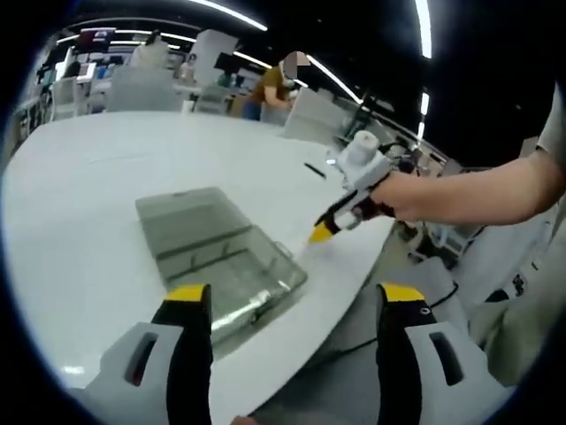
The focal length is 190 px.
1. Which lies at a shorter distance from the camera: the open smoky box @ <217, 257> or pixel <151, 187>?
The open smoky box @ <217, 257>.
2. What's farther from the viewpoint: pixel <262, 346> or pixel <415, 116>?
Pixel <415, 116>.
3. I'd like to know the distance between pixel <151, 187> and pixel <368, 269>. A rough figure will do.
50 centimetres.
4. What is the Euclidean distance between pixel <322, 112> and pixel <415, 116>? A rough figure will do.
434 centimetres.
5. does the camera sit more than 20 centimetres from pixel <368, 269>
Write 1 for yes and 0 for no.
1
